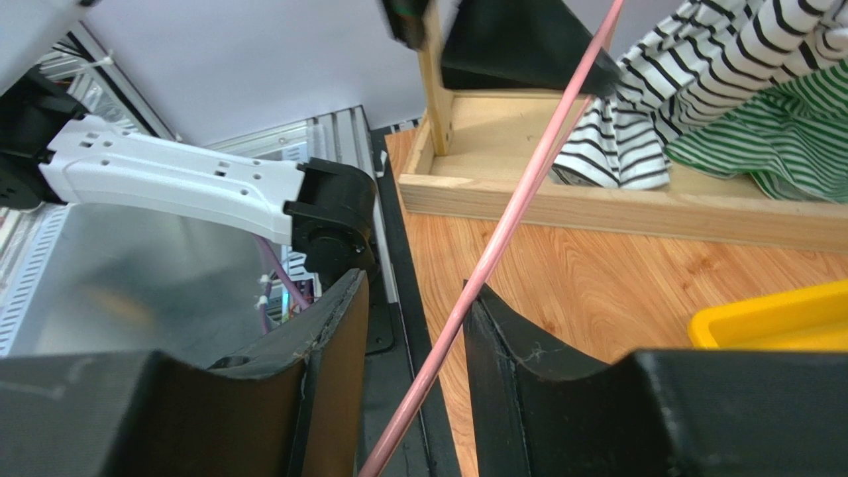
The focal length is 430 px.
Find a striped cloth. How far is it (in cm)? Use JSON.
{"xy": [731, 47], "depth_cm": 35.0}
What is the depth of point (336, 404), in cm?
8.8
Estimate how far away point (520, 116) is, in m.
0.60
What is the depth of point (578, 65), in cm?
16.9
